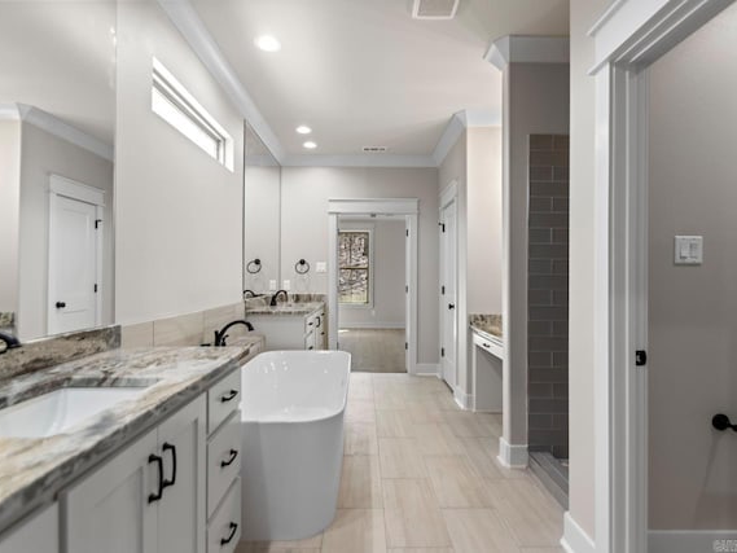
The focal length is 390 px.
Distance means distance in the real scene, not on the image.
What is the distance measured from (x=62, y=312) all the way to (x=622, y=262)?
1.97m

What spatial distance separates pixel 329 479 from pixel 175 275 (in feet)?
4.42

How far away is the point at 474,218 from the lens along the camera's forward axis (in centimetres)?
361

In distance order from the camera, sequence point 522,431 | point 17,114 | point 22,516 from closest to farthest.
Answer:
point 22,516, point 17,114, point 522,431

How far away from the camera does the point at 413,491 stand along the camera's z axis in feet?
7.26

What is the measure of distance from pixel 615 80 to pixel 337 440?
6.15 ft

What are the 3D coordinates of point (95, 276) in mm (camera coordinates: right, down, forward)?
(-1057, 0, 1509)

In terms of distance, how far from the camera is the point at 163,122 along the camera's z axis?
6.73ft

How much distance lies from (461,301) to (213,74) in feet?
9.00

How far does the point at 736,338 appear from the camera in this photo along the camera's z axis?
1601 millimetres

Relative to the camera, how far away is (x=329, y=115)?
3.61 m

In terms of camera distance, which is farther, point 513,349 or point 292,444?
point 513,349

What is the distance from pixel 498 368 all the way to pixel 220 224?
2.63 metres

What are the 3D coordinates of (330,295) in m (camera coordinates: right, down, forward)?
(-0.46, 0.24, 4.83)

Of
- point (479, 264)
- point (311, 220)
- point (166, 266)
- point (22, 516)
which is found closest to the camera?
point (22, 516)

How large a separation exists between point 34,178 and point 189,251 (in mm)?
1174

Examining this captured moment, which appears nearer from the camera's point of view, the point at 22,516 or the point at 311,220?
the point at 22,516

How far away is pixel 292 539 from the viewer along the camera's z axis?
1798mm

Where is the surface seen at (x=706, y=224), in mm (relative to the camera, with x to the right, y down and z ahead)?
(1346, -206, 1585)

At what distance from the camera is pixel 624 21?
1.32 meters

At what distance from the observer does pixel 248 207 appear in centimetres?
395

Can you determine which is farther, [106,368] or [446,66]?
[446,66]

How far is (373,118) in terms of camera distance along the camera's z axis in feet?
12.1
